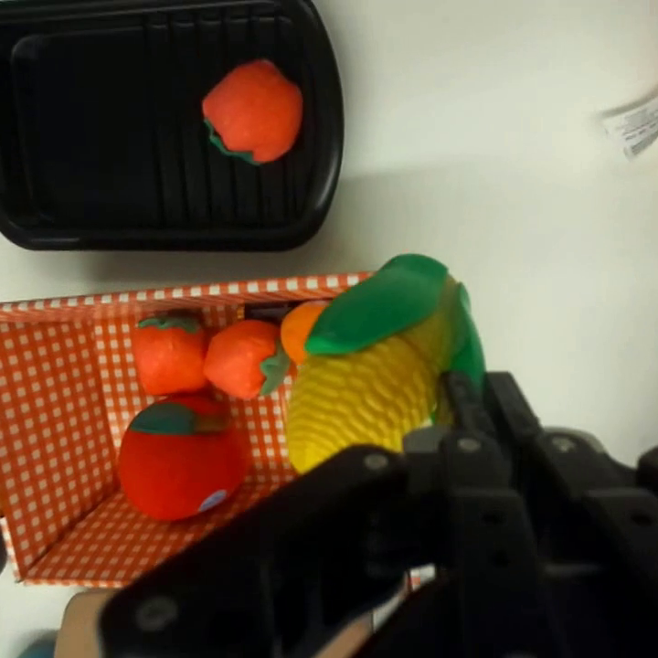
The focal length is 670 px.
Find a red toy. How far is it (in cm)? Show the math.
Pixel: (183, 469)
Edges: (121, 486), (235, 429)
Span in pixels = √((235 - 121)² + (486 - 429)²) = 127 px
Physical span ≈ 7.6 cm
Distance = focal length × physical span / span in pixels = 670 × 7.6 / 127 = 40.1 cm
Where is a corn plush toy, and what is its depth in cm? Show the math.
Pixel: (394, 334)
Edges: (286, 439), (466, 295)
Span in pixels = √((466 - 286)² + (439 - 295)²) = 231 px
Physical span ≈ 6.6 cm
Distance = focal length × physical span / span in pixels = 670 × 6.6 / 231 = 19.1 cm
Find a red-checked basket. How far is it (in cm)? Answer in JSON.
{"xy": [44, 350], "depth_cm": 43.6}
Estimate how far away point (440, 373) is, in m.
0.17
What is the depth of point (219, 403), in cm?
44.1
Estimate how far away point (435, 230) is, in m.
0.42
